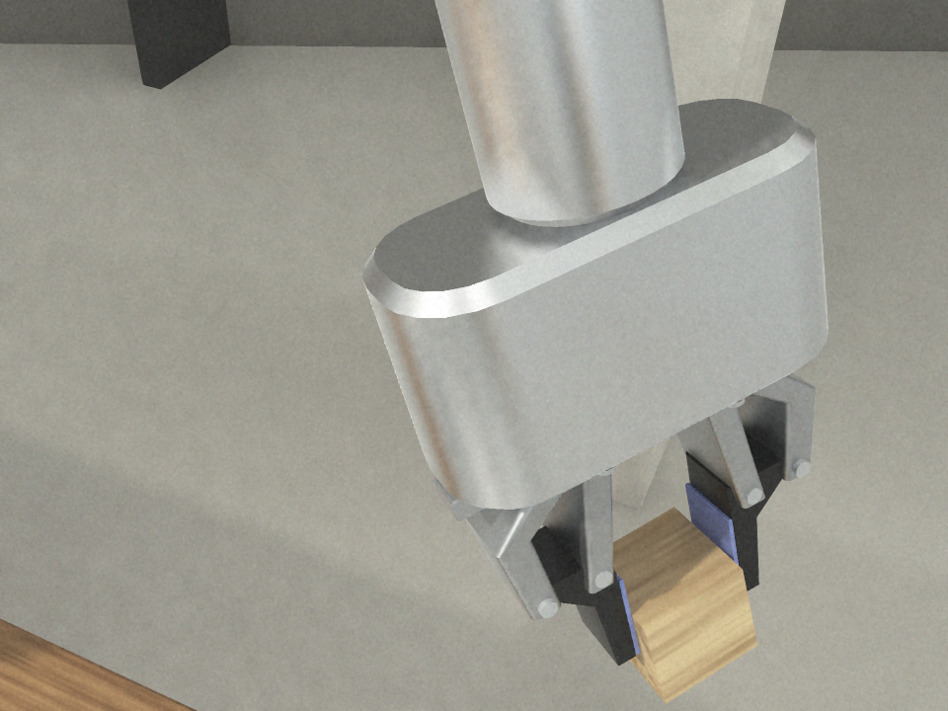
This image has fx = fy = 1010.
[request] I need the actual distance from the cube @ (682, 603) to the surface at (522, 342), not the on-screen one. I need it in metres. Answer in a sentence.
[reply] It comes to 0.10 m.
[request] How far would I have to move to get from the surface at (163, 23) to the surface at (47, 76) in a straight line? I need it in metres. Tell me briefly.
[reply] Around 0.36 m.
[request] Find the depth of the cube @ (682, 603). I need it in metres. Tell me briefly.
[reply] Approximately 0.25 m.
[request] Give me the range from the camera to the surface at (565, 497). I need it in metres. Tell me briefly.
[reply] 0.24 m.
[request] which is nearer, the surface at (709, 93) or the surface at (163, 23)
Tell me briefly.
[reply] Looks like the surface at (709, 93).
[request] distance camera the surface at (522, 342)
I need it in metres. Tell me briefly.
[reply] Approximately 0.19 m.
